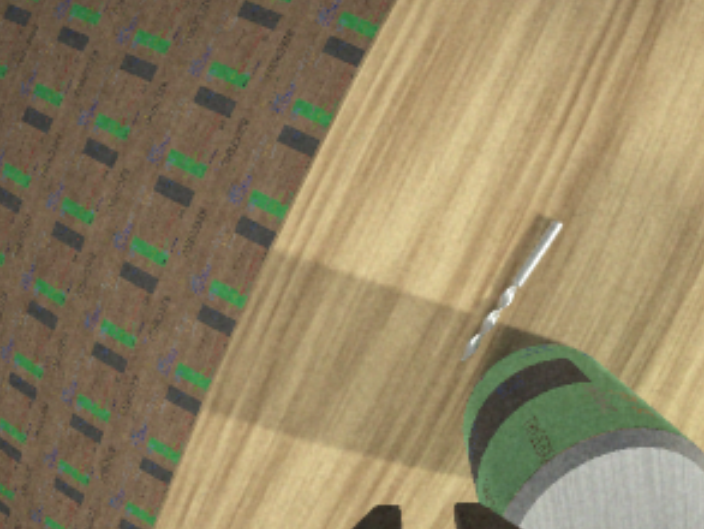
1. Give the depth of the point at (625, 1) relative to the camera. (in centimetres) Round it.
23 centimetres.
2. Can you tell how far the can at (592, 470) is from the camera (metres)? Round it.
0.14 metres.
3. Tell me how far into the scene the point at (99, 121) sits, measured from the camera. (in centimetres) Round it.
113 centimetres.
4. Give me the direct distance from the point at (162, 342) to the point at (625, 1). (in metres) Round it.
1.11 metres.
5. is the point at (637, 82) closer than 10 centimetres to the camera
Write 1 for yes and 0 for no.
0
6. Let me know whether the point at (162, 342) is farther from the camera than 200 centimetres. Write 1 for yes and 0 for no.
0
